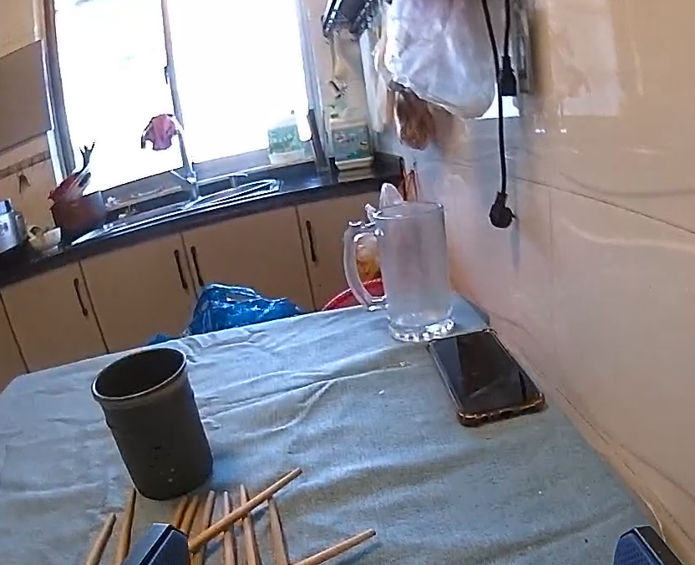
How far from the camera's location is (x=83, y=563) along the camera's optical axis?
0.31 metres

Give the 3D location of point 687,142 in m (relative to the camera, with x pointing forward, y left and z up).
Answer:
(0.358, -0.282, 0.135)

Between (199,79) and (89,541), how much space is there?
2.05 m

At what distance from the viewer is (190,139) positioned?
2083 mm

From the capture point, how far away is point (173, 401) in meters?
0.36

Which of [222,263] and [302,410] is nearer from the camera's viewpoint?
[302,410]

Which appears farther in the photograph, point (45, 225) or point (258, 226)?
point (45, 225)

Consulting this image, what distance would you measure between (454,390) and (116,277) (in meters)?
1.40

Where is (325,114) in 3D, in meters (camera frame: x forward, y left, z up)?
(1.934, 0.096, 0.658)

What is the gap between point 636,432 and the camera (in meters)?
0.50

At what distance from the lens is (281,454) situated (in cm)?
41.8

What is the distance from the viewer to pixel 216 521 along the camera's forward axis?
1.140 ft

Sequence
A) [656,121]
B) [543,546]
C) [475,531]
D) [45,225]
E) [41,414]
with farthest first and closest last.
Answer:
[45,225]
[41,414]
[656,121]
[475,531]
[543,546]

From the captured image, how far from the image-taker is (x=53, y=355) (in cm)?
160.7

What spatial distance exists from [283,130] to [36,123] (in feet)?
3.64

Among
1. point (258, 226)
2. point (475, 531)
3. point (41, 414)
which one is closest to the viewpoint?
point (475, 531)

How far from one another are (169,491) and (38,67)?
220.2cm

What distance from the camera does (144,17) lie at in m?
1.93

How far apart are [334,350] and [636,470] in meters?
0.39

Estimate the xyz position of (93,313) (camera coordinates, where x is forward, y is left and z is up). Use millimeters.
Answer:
(1586, 861, -69)

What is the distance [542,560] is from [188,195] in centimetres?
194.4

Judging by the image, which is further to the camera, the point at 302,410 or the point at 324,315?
the point at 324,315

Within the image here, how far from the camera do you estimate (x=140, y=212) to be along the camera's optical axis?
1952 mm
